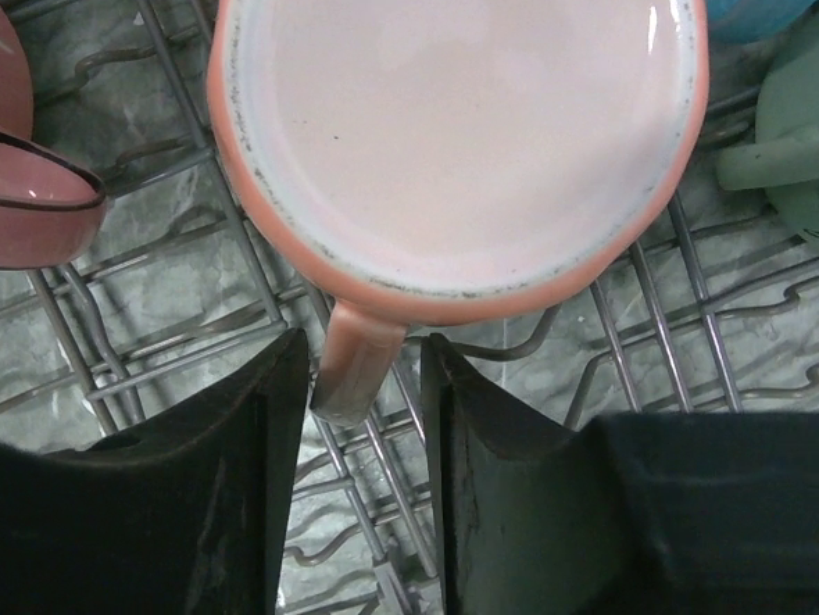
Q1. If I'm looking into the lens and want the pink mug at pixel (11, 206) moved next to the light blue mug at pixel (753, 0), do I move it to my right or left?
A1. left

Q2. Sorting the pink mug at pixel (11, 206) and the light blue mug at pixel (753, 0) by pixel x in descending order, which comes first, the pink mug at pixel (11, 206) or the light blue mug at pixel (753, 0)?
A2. the light blue mug

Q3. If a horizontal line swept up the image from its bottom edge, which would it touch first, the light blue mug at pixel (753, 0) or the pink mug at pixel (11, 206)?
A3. the pink mug

